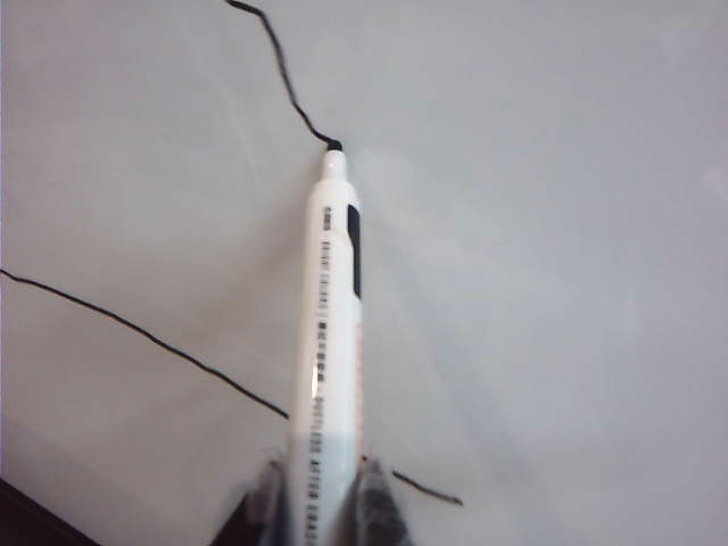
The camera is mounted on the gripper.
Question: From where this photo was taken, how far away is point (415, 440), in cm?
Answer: Approximately 18.9 cm.

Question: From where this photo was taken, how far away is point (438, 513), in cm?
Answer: Approximately 19.6 cm.

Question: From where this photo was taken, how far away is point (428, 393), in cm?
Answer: Approximately 18.5 cm.

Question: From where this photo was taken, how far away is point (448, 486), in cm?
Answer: Approximately 19.0 cm.

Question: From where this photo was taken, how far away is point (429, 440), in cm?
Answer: Approximately 18.7 cm.

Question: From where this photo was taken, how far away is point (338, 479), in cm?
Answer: Approximately 8.5 cm.

